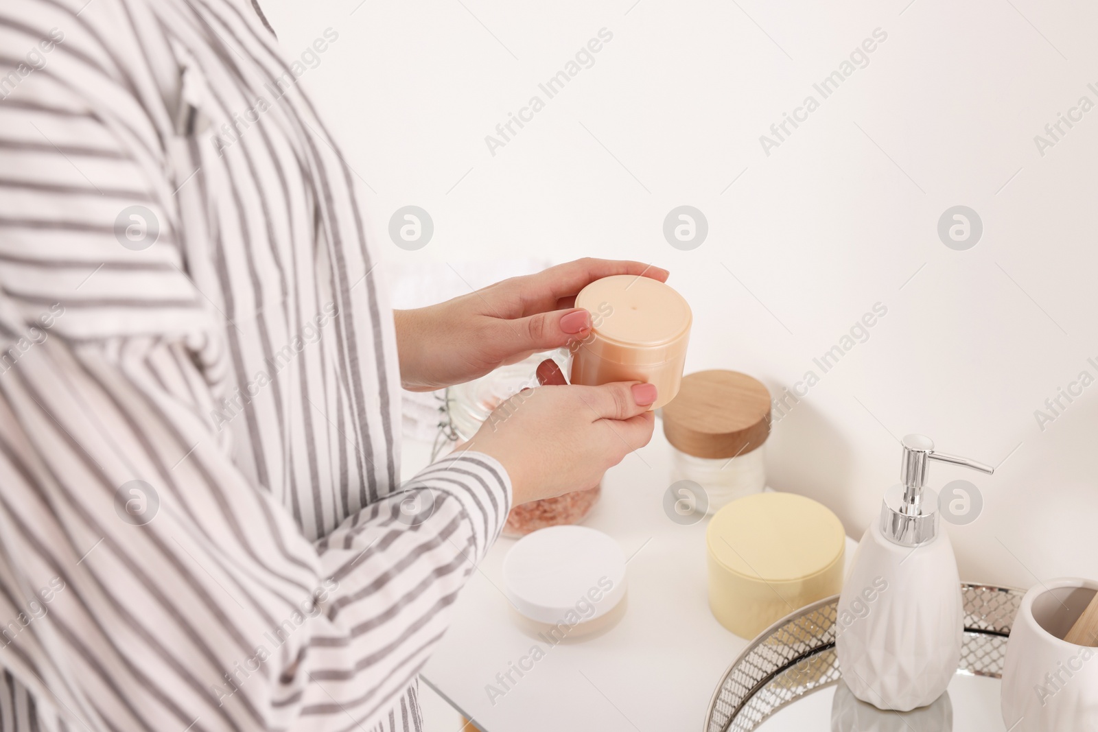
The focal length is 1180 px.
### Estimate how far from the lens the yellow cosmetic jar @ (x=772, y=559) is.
About 31.5 in from the camera.

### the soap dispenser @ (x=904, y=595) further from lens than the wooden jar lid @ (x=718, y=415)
no

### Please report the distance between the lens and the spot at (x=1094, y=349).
Roughly 26.9 in from the viewpoint.

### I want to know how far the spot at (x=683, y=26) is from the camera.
About 32.9 in from the camera.

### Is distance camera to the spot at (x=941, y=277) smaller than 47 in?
yes

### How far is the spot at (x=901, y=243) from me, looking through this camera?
29.8 in, roughly.

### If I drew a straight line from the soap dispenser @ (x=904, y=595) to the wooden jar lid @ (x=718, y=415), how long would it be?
They're about 10.2 in apart.

